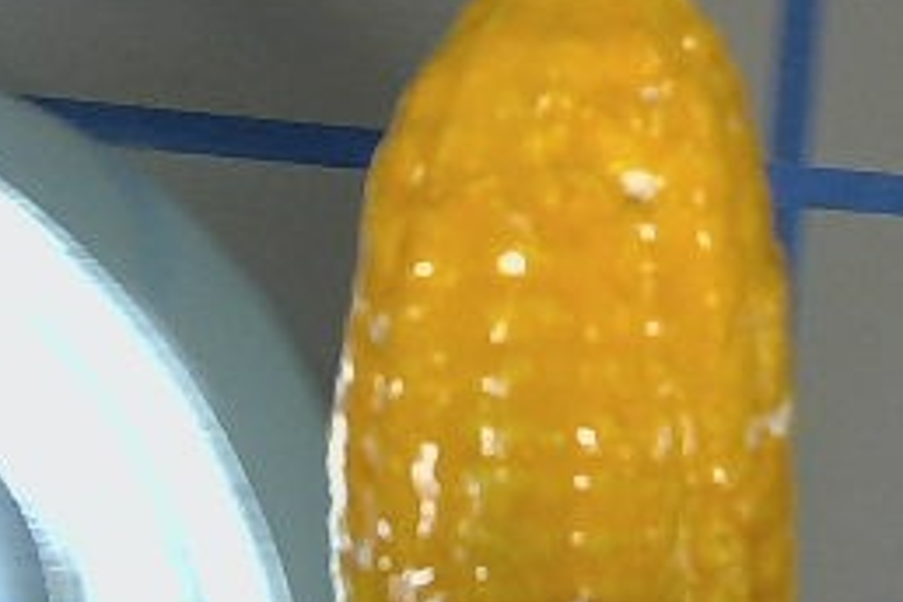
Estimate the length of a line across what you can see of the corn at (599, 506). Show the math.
Real size: about 4.0 cm
Edges: (335, 512), (790, 503)
Size in pixels = sqrt((790 - 335)^2 + (512 - 503)^2) = 455 px
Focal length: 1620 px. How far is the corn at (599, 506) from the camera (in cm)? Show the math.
Distance from the camera = focal length * real size / size in pixels = 1620 * 4.0 / 455 = 14.2 cm
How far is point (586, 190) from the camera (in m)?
0.140
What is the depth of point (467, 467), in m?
0.137
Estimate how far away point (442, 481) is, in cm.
13.8
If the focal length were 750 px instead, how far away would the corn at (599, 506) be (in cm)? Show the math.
Distance from the camera = focal length * real size / size in pixels = 750 * 4.0 / 455 = 6.6 cm
